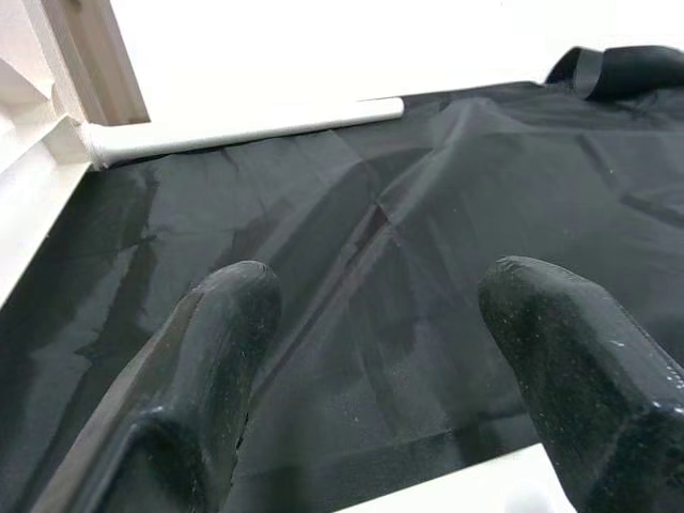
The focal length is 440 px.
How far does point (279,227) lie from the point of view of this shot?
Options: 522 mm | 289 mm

289 mm

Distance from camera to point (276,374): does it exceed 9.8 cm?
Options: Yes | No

Yes

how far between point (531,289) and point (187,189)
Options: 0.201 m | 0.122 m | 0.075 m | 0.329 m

0.329 m

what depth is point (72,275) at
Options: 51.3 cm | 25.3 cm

25.3 cm

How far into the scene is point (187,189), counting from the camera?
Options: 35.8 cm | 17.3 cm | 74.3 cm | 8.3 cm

35.8 cm

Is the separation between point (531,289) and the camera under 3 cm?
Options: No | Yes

No

